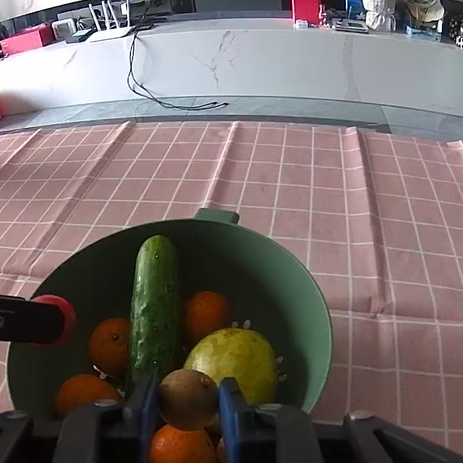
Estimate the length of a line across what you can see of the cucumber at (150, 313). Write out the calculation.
Physical size ≈ 3.3 cm
Edge pixels: (130, 313), (181, 315)
Apparent size = √((181 - 130)² + (315 - 313)²) = 51 px
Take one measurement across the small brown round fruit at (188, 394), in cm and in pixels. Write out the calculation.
Physical size ≈ 2.0 cm
Edge pixels: (188, 370), (188, 430)
Apparent size = 430 - 370 = 60 px
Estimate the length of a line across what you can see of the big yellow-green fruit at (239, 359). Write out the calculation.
Physical size ≈ 5.2 cm
Edge pixels: (202, 339), (277, 381)
Apparent size = √((277 - 202)² + (381 - 339)²) = 86 px
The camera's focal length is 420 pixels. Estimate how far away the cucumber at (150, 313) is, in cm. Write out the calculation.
Depth = focal length · physical size / apparent size = 420 · 3.3 / 51 = 27.2 cm
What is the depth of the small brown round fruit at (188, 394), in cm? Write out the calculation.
Depth = focal length · physical size / apparent size = 420 · 2.0 / 60 = 14.0 cm
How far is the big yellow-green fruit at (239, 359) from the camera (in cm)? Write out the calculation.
Depth = focal length · physical size / apparent size = 420 · 5.2 / 86 = 25.4 cm
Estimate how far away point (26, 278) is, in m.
0.398
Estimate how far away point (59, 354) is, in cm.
27.6
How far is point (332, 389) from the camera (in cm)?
27.6
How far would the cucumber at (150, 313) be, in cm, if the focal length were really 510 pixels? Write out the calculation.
Depth = focal length · physical size / apparent size = 510 · 3.3 / 51 = 33.0 cm
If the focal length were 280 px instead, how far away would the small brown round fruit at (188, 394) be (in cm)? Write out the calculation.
Depth = focal length · physical size / apparent size = 280 · 2.0 / 60 = 9.3 cm
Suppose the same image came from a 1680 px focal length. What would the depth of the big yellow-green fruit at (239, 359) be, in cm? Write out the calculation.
Depth = focal length · physical size / apparent size = 1680 · 5.2 / 86 = 101.6 cm
